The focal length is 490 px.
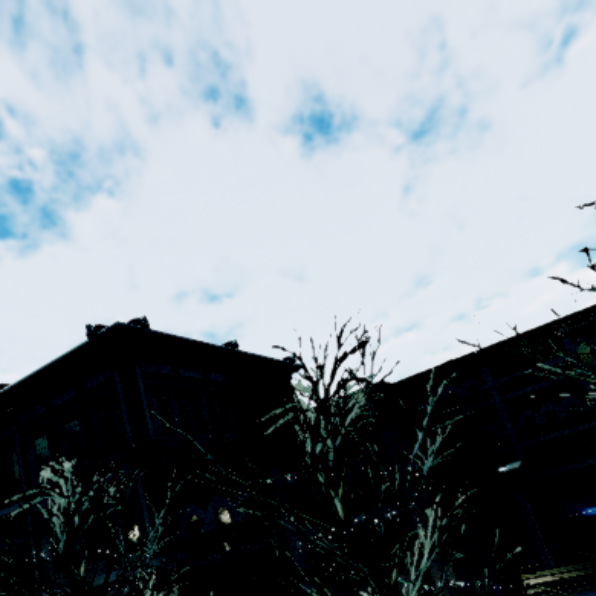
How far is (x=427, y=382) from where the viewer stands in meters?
26.9

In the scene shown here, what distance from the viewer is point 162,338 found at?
15.7 m

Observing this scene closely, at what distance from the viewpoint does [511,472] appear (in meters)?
19.9

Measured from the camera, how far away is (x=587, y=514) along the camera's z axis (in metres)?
20.5
